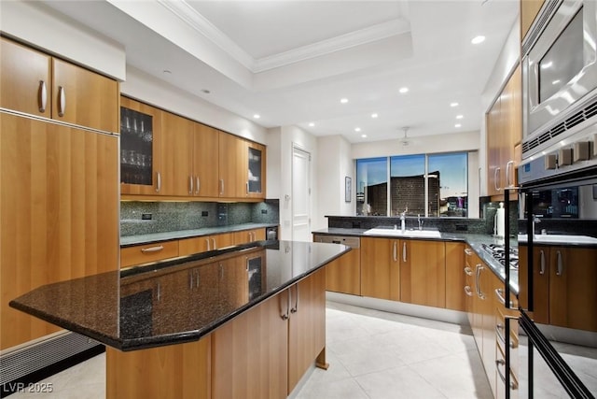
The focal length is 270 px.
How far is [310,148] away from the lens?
223 inches

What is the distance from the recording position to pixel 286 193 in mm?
4676

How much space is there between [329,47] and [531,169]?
2421 mm

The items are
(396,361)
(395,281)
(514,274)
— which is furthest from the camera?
(395,281)

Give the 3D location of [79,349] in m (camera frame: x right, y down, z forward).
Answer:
(-1.72, 1.17, 2.11)

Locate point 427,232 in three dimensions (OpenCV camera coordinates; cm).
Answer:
(158, 40, 329)

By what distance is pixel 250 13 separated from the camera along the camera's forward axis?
231 cm

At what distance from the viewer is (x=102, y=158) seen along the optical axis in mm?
2115

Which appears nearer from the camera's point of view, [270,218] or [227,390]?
[227,390]

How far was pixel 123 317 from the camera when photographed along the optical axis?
804 mm

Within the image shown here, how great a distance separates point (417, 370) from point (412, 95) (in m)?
2.96

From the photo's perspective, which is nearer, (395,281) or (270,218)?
(395,281)

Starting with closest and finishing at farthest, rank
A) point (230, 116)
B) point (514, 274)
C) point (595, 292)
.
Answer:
point (595, 292), point (514, 274), point (230, 116)

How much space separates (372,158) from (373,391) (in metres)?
5.74

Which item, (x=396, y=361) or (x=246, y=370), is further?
(x=396, y=361)

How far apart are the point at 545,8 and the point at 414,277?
8.44ft

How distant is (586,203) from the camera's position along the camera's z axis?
61 centimetres

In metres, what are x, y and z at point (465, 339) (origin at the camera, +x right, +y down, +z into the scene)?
(1.55, 1.30, 2.50)

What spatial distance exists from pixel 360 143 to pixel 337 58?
4197mm

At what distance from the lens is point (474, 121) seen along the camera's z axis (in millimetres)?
4984

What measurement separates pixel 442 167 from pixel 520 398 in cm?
610

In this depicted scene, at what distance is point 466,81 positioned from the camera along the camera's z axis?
303 cm

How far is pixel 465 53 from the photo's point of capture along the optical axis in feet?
7.89
